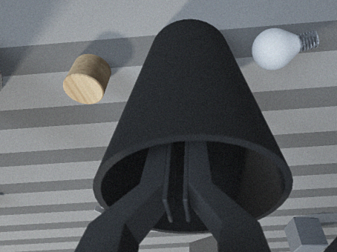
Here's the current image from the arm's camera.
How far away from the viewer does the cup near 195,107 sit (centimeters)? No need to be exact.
I'd estimate 9 cm.
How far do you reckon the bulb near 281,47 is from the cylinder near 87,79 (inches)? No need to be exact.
About 5 in.
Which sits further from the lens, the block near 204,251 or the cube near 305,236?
The block is further away.
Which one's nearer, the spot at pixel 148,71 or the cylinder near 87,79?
The spot at pixel 148,71 is closer to the camera.
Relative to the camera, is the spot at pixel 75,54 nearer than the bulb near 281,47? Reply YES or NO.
NO
